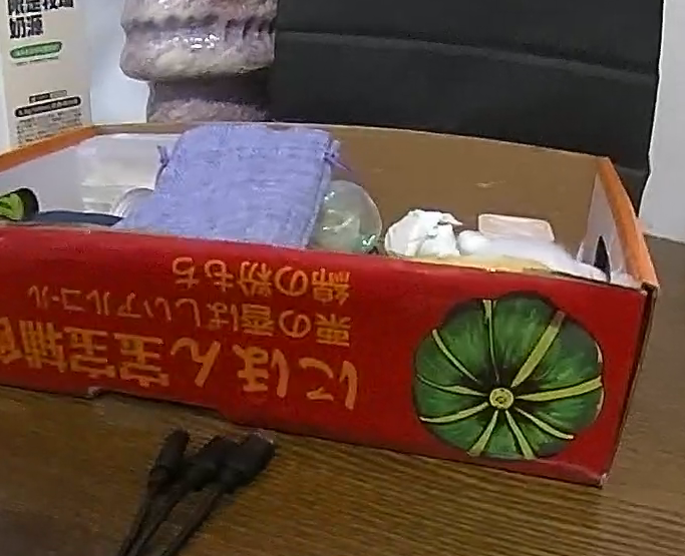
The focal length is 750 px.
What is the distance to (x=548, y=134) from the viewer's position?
1.486 feet

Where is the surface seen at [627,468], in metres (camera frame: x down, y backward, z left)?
(0.062, -0.240, -0.100)

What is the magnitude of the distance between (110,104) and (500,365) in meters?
0.580

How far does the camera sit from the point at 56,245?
0.244 meters

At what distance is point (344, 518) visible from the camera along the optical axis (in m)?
0.210

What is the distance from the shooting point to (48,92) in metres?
0.510

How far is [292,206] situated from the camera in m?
0.330

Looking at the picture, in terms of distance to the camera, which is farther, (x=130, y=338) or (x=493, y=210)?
(x=493, y=210)

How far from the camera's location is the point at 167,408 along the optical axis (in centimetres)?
26.5

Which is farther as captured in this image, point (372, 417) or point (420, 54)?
point (420, 54)

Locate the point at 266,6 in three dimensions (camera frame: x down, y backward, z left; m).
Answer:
(-0.206, -0.531, 0.054)

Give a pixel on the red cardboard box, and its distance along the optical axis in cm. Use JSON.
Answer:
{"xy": [256, 366], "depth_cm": 24.1}

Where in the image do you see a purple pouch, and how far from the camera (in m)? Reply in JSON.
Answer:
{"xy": [241, 180], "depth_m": 0.354}

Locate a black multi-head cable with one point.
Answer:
(176, 516)

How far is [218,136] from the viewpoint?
0.389 m

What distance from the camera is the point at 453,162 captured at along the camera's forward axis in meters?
0.427

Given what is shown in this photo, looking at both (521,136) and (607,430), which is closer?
(607,430)

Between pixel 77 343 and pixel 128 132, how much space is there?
25.2 centimetres

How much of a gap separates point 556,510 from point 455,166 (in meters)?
0.251

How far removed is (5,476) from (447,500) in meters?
0.145

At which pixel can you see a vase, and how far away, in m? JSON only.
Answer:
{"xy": [201, 0], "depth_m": 0.505}
